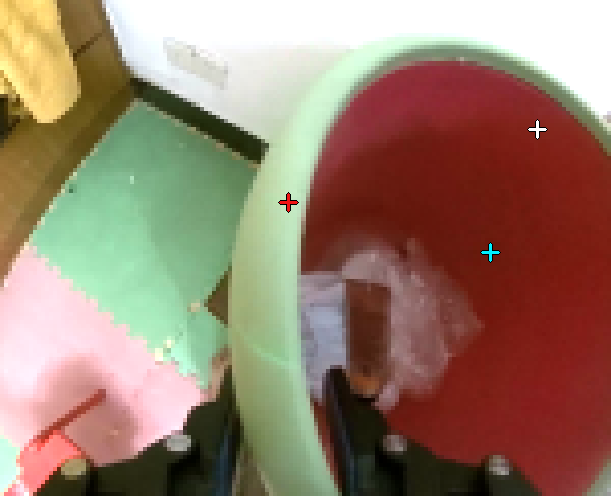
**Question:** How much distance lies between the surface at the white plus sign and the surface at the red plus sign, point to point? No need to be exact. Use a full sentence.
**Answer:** The direct distance between the surface at the white plus sign and the surface at the red plus sign works out to 151 mm.

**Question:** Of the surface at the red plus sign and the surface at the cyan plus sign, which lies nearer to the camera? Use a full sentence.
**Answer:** Of the surface at the red plus sign and the surface at the cyan plus sign, the camera is closer to the surface at the red plus sign.

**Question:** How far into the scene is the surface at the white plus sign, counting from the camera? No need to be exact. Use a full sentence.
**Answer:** The surface at the white plus sign is at a depth of 147 mm.

